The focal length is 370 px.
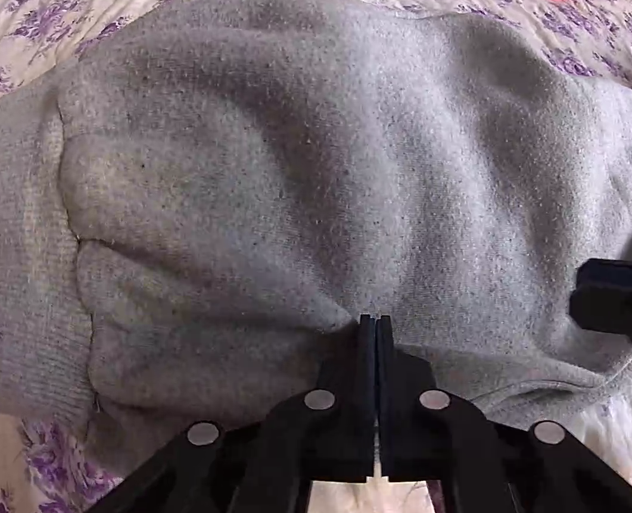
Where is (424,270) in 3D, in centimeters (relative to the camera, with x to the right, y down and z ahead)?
(3.7, 0.5, 12.3)

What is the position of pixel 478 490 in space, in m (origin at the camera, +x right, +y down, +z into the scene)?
(0.025, 0.040, 0.048)

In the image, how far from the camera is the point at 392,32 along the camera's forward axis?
0.138 metres

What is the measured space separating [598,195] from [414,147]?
100 millimetres

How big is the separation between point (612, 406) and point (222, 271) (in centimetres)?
18.4

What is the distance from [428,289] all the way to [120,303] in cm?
10.1

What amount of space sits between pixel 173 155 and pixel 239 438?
0.080 meters

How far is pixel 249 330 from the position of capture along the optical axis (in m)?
0.110

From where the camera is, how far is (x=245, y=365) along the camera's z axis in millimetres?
105

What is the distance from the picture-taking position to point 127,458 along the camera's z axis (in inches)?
3.84

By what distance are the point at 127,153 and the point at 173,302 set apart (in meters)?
0.046

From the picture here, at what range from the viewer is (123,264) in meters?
0.099

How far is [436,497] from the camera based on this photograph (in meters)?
0.107

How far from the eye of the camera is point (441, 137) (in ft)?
0.434

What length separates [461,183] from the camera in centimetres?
13.0

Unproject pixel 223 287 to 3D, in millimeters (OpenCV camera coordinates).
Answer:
(-27, 9, 105)

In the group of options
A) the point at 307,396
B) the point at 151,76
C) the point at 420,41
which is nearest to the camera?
the point at 307,396

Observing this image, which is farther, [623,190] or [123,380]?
[623,190]

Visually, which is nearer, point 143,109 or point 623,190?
point 143,109

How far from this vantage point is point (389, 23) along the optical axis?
0.456 feet

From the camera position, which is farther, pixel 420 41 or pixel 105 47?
pixel 420 41

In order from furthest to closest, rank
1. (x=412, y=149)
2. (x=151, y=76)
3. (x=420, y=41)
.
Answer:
1. (x=420, y=41)
2. (x=412, y=149)
3. (x=151, y=76)

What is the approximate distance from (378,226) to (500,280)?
5.4cm
